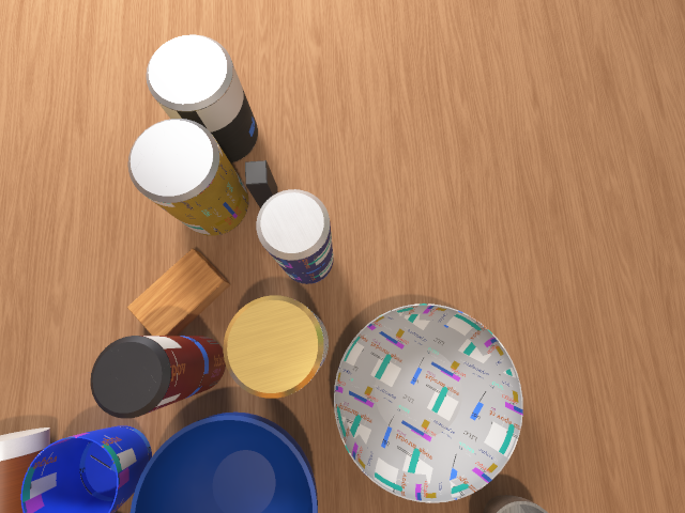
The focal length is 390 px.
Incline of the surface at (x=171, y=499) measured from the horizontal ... 52 degrees
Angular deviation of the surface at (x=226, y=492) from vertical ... 90 degrees
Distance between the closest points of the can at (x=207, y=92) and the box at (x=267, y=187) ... 0.039 m
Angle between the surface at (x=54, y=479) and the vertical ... 5 degrees
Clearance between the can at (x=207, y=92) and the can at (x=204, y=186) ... 0.007 m
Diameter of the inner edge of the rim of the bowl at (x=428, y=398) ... 0.159 m
